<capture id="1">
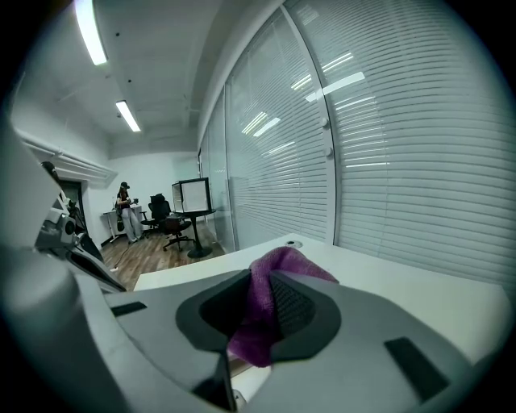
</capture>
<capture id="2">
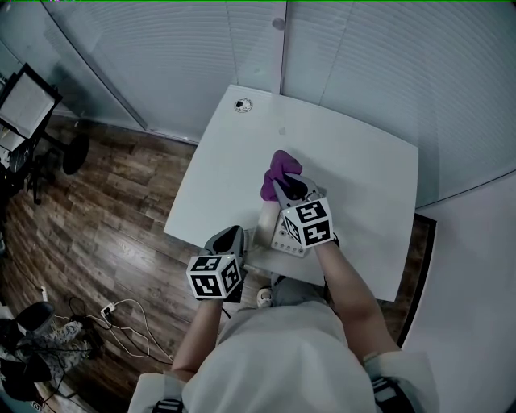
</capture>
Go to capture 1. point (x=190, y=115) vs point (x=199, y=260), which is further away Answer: point (x=190, y=115)
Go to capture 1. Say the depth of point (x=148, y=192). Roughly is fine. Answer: That's 3.1 m.
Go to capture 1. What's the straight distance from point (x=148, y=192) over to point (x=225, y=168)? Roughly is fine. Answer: Somewhere around 3.6 m.
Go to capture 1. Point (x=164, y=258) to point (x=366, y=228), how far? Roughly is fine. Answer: It's about 2.6 m.
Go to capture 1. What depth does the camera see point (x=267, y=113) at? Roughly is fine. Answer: It's roughly 0.6 m from the lens.
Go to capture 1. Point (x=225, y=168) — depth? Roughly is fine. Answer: Estimated at 1.3 m.
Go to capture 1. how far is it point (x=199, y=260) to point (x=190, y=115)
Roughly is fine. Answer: Roughly 4.0 m in a straight line.
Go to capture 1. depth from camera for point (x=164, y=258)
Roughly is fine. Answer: Roughly 1.7 m from the viewpoint.
